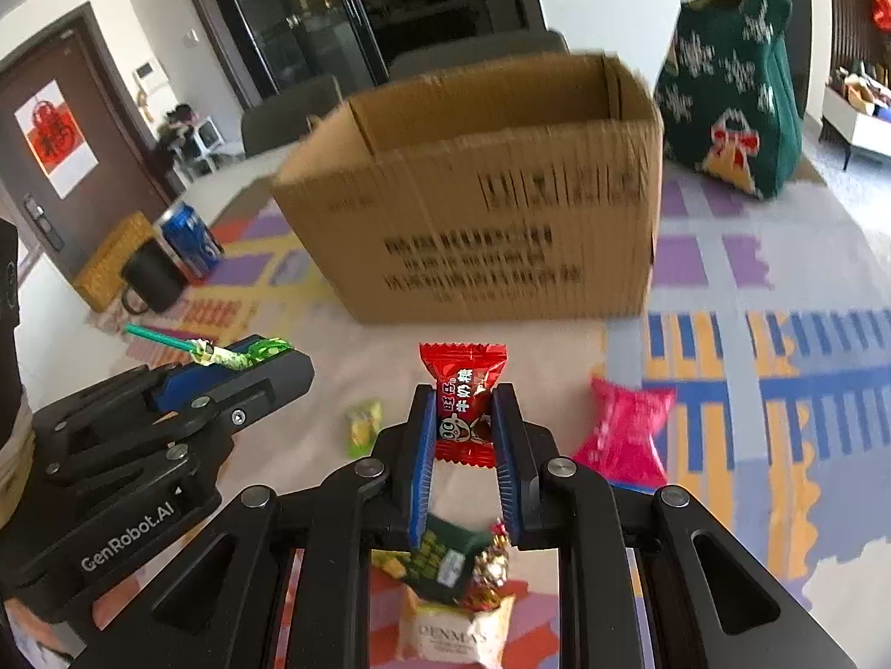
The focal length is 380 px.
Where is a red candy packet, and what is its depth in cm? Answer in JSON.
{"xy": [466, 370], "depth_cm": 11.3}
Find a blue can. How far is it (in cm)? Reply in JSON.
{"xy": [189, 237], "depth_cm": 43.3}
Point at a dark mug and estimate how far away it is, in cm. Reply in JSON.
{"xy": [149, 270], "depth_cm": 41.9}
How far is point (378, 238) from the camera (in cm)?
23.1
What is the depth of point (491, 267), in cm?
23.4
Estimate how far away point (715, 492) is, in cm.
16.0
